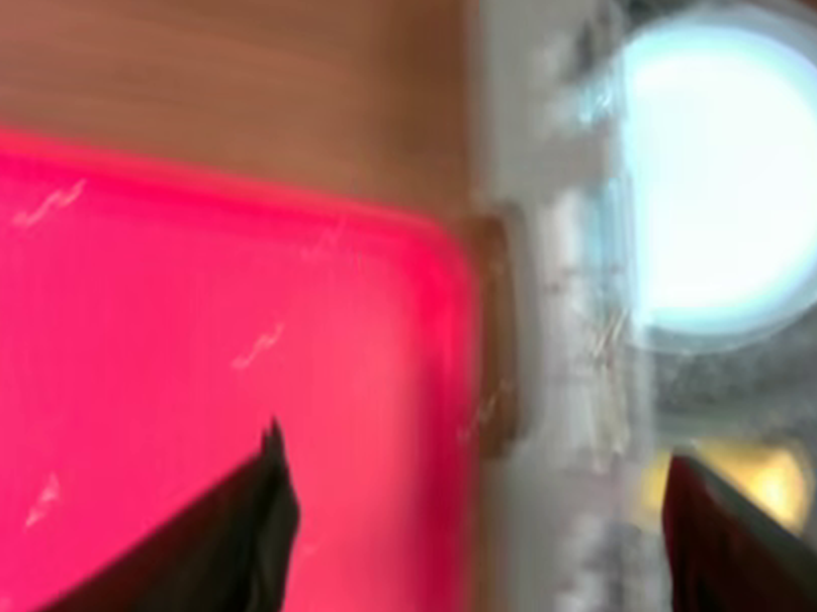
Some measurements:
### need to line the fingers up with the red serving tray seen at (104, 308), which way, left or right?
To grasp the red serving tray, the jaws have to slide left.

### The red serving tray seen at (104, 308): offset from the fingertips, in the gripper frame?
The hand-frame displacement from the fingertips to the red serving tray seen at (104, 308) is 16.0 cm to the left, 7.1 cm down and 16.7 cm forward.

